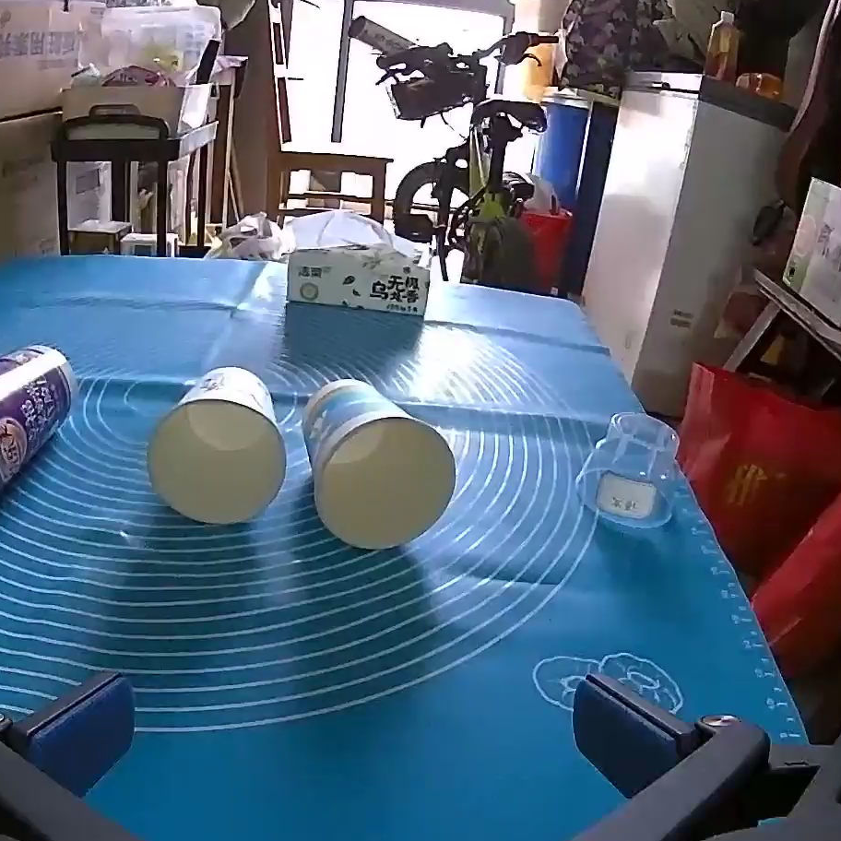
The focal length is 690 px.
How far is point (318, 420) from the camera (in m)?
0.360
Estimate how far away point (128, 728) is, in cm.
12.6
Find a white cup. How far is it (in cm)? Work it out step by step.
Position in the image: (215, 458)
Endpoints: (175, 406), (274, 496)
Apparent size = √((274 - 175)² + (496 - 406)²) = 134 px
Actual size ≈ 6.7 cm
Distance = focal length · actual size / apparent size = 690 · 6.7 / 134 = 34.5 cm
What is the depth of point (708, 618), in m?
0.328
